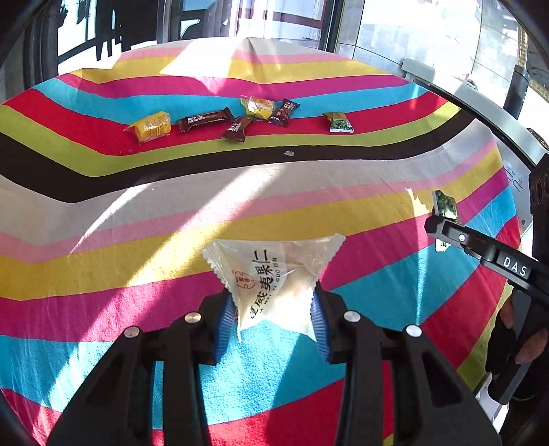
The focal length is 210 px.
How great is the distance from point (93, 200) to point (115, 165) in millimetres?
71

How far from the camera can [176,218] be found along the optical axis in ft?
0.594

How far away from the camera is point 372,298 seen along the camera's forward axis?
0.149 metres

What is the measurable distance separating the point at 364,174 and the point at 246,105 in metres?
0.240

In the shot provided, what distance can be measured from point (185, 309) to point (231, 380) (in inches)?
2.26

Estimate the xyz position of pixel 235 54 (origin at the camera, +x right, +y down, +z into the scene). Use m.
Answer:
(-0.075, -0.337, 0.309)

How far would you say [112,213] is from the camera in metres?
0.175

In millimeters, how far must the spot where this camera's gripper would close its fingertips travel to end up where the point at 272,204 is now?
94

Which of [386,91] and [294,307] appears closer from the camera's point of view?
[294,307]

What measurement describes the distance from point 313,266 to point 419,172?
0.346 metres

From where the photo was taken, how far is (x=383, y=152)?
1.112 feet

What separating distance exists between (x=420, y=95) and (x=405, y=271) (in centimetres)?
51.5

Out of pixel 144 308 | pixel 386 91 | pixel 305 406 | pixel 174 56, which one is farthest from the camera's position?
pixel 386 91

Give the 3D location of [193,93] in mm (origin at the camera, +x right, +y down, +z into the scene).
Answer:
(-146, -240, 311)

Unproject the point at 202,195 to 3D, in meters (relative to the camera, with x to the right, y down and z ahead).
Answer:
(-0.071, -0.030, 0.205)

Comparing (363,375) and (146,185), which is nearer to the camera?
(363,375)

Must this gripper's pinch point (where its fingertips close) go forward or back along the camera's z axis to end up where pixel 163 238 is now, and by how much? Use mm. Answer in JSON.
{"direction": "forward", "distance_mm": 34}

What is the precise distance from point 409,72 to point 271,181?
0.705 metres

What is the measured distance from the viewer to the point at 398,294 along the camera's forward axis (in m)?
0.153

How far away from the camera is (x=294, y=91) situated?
39.1cm

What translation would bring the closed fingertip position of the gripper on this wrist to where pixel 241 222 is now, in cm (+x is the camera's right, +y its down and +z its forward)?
(-2.8, -3.7, 5.6)

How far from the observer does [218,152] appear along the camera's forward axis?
0.266m

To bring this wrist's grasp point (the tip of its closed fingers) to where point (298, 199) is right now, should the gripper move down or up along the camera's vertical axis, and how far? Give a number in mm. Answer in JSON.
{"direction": "up", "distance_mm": 62}

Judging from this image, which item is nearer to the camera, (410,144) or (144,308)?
(144,308)

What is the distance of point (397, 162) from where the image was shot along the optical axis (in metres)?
0.324

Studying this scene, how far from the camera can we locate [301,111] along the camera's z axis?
391 mm

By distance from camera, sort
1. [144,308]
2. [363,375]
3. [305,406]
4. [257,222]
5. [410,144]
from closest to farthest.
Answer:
[363,375] → [305,406] → [144,308] → [257,222] → [410,144]
